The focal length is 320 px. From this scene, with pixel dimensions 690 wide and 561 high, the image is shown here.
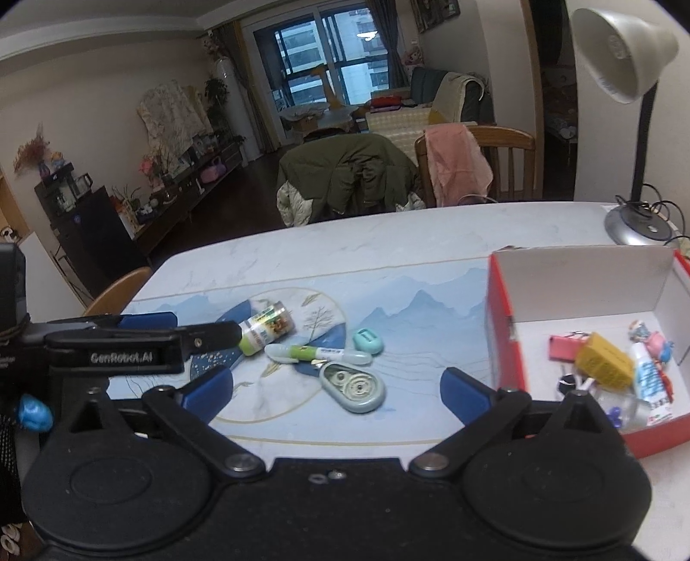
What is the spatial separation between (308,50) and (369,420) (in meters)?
5.001

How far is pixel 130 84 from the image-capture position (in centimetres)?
233.5

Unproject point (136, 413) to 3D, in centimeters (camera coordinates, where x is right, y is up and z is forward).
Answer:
(-5.7, -3.3, 7.3)

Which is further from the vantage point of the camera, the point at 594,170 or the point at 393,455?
the point at 594,170

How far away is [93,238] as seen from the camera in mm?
1847

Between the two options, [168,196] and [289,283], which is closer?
[289,283]

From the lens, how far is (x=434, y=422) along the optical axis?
298 millimetres

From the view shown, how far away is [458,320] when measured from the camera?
0.391 metres

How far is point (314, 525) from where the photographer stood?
0.135 ft

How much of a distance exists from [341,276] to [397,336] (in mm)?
161

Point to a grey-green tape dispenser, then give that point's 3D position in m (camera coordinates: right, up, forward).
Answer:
[352, 386], at (0.015, -0.100, 0.342)

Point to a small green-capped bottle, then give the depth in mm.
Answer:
(268, 326), 418 mm

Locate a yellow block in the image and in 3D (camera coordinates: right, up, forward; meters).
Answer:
(604, 363), at (0.268, -0.068, 0.237)

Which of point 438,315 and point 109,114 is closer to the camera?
point 438,315

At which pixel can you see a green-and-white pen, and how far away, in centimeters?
(319, 354), 38.3 centimeters

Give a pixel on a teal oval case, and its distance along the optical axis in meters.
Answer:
[368,341], 0.378 meters

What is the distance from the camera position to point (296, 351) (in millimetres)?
397

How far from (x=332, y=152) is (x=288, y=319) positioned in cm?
98.0

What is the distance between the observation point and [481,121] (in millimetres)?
1665

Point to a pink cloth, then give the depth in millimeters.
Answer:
[457,168], 1019 millimeters

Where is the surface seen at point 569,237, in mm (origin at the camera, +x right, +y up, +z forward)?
(405, 100, 450)

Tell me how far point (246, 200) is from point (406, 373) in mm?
3247

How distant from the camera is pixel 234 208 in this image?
313.7 cm
